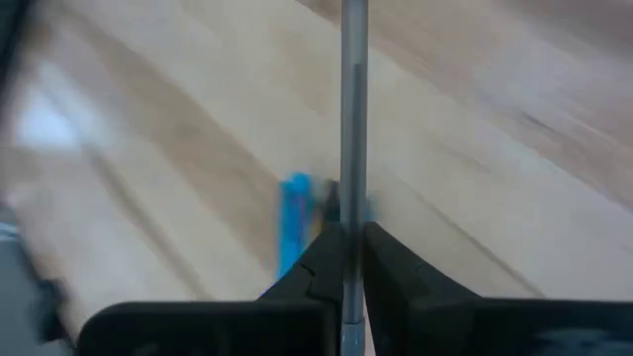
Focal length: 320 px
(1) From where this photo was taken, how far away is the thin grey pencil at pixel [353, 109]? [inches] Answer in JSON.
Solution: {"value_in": 3.9}
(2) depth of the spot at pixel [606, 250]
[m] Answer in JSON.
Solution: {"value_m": 0.122}
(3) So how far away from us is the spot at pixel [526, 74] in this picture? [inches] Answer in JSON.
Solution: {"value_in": 5.3}
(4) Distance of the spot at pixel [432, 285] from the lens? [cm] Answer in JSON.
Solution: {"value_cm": 6.5}
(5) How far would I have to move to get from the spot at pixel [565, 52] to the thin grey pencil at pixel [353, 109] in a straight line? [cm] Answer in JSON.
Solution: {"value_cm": 9.8}
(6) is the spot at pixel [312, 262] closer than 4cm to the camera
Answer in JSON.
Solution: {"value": false}
